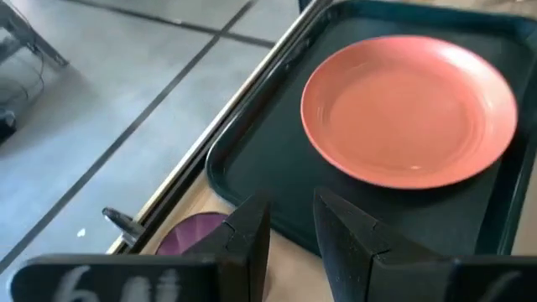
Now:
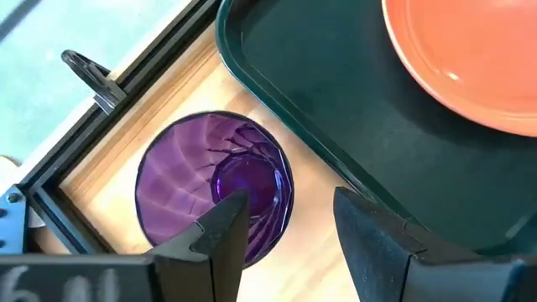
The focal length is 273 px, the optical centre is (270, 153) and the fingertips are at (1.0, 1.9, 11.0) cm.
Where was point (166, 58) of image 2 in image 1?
[172, 200]
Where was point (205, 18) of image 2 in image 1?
[197, 169]
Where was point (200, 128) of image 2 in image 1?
[192, 226]
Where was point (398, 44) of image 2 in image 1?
[324, 152]
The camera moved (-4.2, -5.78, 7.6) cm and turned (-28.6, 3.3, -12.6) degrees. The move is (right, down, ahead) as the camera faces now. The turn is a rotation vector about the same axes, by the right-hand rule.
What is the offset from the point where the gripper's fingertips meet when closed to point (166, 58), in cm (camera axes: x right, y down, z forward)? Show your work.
Match in image 1: (172, 200)
Lens distortion: small
Without the rotation = (172, 200) rotated by (28.6, -3.3, 12.6) degrees = (154, 33)
Shift in y = 33 - 58 = -25 px
Pixels from centre = 33 - 153 = -120 px
Depth = (focal length · move down - pixels from centre · move ahead) / shift = (273 · (-5.78) - (-120) · 7.6) / (-25) = (-1577.94 - (-912)) / (-25) = -665.94 / (-25) = 26.6 cm
Right of the camera = (x - centre x) · depth / focal length = (166 - 270) · 26.6 / 273 = -10.1 cm
Down from the camera = (y - centre y) · depth / focal length = (58 - 153) · 26.6 / 273 = -9.3 cm
From the fingertips = (right, down, depth) - fingertips = (-10.1, -9.3, 26.6) - (1.0, 1.9, 11.0) = (-11.1, -11.2, 15.6) cm
Between the fingers? no
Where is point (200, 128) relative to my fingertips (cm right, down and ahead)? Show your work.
Match in image 1: (192, 226)
Lens distortion: small
Without the rotation = (192, 226) rotated by (28.6, -3.3, 12.6) degrees = (175, 66)
Shift in y = 66 - 128 = -62 px
Pixels from centre = 66 - 153 = -87 px
Depth = (focal length · move down - pixels from centre · move ahead) / shift = (273 · (-5.78) - (-87) · 7.6) / (-62) = (-1577.94 - (-661.2)) / (-62) = -916.74 / (-62) = 14.8 cm
Right of the camera = (x - centre x) · depth / focal length = (200 - 270) · 14.8 / 273 = -3.8 cm
Down from the camera = (y - centre y) · depth / focal length = (128 - 153) · 14.8 / 273 = -1.4 cm
From the fingertips = (right, down, depth) - fingertips = (-3.8, -1.4, 14.8) - (1.0, 1.9, 11.0) = (-4.8, -3.3, 3.8) cm
Between the fingers? no
